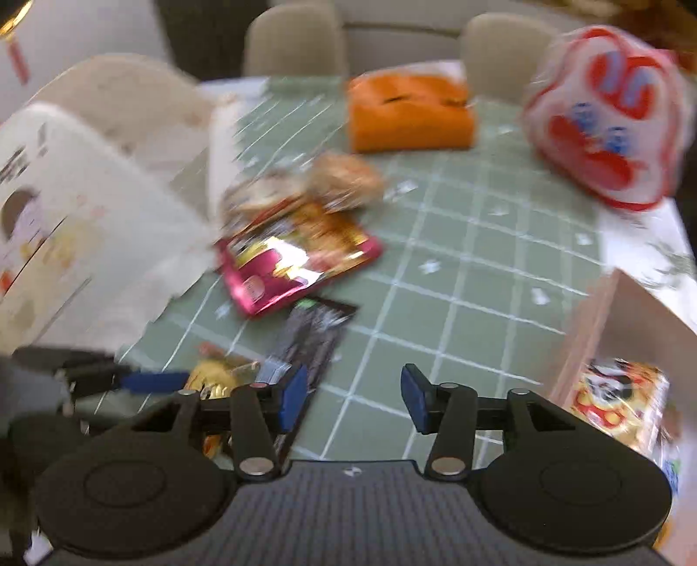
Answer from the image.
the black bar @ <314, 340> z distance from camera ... 241 mm
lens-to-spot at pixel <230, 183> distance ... 350 mm
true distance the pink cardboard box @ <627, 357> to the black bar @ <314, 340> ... 248 mm
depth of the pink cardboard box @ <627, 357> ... 180 mm
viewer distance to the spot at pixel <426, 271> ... 267 mm
